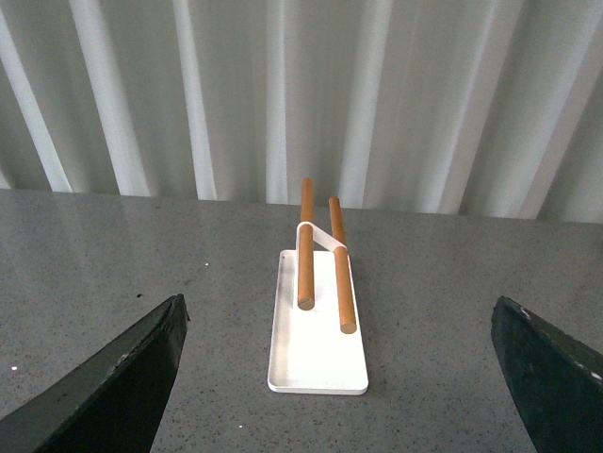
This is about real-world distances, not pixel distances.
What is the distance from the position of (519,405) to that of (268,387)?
34.2cm

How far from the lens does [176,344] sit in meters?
0.094

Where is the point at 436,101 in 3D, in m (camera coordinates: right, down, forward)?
(0.237, -0.228, 0.654)

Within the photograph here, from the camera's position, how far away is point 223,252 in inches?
23.88

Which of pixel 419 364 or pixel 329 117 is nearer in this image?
pixel 419 364

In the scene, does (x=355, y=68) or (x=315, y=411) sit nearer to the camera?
(x=315, y=411)

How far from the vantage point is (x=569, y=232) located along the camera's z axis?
2.327 ft

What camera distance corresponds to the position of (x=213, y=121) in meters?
0.671

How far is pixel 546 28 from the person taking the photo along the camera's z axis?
0.576 meters

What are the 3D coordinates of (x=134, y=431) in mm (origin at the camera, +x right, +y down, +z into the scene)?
(-34, 41, 76)

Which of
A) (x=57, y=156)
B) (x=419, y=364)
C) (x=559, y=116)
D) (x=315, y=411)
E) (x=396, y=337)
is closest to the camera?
(x=315, y=411)

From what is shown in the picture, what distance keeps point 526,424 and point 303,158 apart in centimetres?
65.0

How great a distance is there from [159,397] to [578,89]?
0.741m

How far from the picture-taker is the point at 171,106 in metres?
0.697

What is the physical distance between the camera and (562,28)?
0.567 m

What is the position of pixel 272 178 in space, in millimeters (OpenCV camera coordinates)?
(-56, -105, 744)

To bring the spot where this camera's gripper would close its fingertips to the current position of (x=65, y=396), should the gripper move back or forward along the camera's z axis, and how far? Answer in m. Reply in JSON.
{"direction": "back", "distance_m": 0.038}

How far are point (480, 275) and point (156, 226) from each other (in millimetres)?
547

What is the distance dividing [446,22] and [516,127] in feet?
0.758

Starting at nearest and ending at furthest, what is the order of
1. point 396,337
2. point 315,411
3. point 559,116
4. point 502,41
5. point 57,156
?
point 315,411
point 396,337
point 502,41
point 559,116
point 57,156

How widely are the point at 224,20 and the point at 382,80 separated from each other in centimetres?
27.1

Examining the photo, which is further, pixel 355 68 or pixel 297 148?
pixel 297 148

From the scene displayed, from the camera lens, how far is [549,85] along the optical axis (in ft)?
2.002

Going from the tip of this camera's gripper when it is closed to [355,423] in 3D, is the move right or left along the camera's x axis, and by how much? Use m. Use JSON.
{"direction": "right", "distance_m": 0.044}

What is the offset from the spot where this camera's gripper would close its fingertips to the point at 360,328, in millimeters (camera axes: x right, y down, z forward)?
(66, 100, 371)

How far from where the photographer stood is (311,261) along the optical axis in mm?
363

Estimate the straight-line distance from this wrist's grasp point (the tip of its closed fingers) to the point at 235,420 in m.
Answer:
0.316
